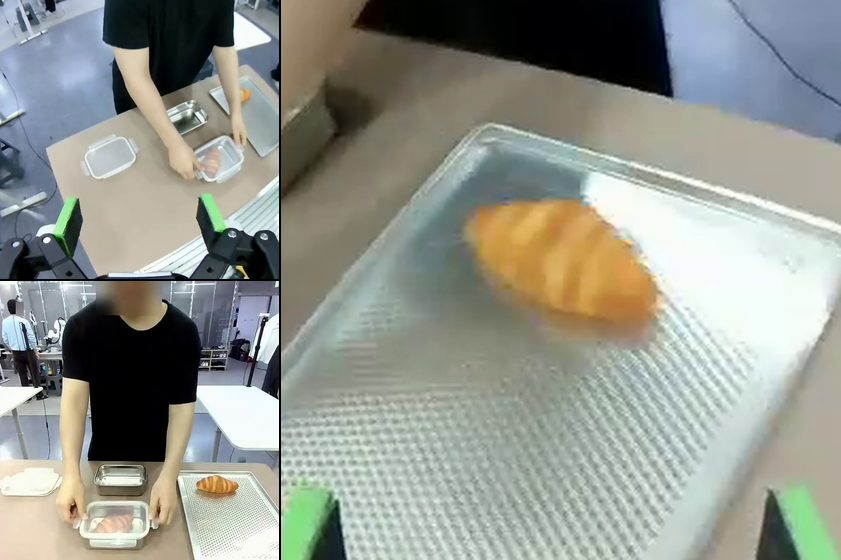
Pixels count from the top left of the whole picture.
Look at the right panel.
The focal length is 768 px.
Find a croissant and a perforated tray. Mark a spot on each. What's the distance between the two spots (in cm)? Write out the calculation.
Croissant: at (561, 255), depth ≈ 45.6 cm
Perforated tray: at (486, 488), depth ≈ 42.8 cm
Difference across the image ≈ 14.1 cm
Depth difference = 45.6 − 42.8 = 2.8 cm
Total distance = √(difference across the image² + depth difference²) = √(14.1² + 2.8²) = 14.4 cm
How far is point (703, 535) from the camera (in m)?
0.377
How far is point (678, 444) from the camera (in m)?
0.415
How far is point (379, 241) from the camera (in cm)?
54.7
